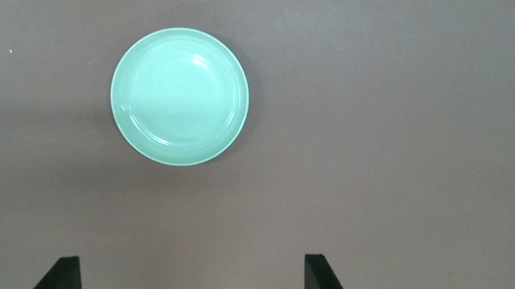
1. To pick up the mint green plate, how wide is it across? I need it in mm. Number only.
197
